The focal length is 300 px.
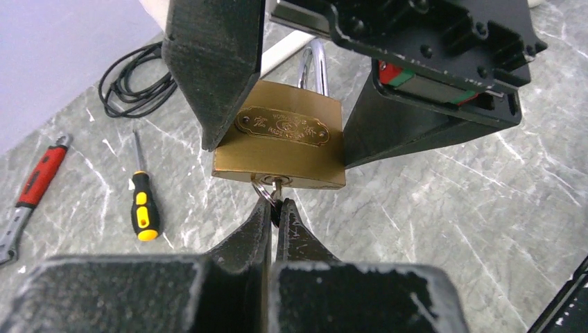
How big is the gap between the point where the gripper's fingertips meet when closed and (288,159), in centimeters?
2.4

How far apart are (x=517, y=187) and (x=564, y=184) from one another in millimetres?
37

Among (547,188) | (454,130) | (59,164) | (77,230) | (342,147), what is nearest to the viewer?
(454,130)

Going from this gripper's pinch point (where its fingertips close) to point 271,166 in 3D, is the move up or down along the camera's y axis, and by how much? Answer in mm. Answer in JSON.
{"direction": "up", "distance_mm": 18}

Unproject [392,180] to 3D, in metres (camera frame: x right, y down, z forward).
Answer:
(0.105, 0.012, 0.318)

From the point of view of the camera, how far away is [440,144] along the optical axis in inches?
4.81

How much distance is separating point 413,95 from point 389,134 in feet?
0.143

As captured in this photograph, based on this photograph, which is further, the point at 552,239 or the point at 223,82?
the point at 552,239

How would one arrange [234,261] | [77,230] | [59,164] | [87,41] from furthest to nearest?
[87,41] > [59,164] > [77,230] > [234,261]

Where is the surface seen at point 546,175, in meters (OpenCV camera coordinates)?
(0.238, 0.006, 0.279)

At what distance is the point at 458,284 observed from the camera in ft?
0.842

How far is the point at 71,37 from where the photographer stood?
1.665ft

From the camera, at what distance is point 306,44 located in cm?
44.6

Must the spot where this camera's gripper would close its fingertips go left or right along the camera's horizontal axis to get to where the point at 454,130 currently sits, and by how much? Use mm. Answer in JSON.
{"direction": "right", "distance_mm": 64}

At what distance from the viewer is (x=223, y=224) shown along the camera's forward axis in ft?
1.139

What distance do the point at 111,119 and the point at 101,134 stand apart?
0.103ft

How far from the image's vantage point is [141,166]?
0.428 metres

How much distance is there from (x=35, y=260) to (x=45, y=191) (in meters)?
0.112

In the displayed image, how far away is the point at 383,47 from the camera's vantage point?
6.7 centimetres

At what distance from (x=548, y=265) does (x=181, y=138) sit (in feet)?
1.434

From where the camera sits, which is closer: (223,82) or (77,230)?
(223,82)

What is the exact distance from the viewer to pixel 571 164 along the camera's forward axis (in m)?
0.278

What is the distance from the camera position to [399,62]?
2.78 inches

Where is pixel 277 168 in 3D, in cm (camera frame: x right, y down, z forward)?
(-0.7, 0.0, 13.6)

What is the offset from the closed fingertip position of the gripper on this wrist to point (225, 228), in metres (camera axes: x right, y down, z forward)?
(-0.071, 0.052, 0.195)

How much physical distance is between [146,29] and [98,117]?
19.8 centimetres

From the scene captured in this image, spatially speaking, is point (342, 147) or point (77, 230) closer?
point (342, 147)
